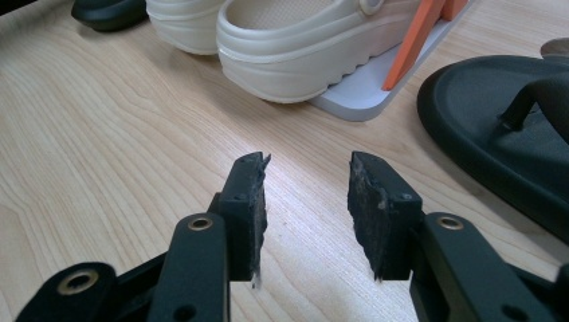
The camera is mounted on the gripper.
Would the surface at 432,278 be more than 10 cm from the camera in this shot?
no
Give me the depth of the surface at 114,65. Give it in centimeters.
around 28.9 cm
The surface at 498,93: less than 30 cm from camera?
yes
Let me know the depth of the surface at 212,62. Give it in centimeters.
around 27.3 cm
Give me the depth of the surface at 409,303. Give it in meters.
around 0.141 m
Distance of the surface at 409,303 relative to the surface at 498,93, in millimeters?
around 144 mm
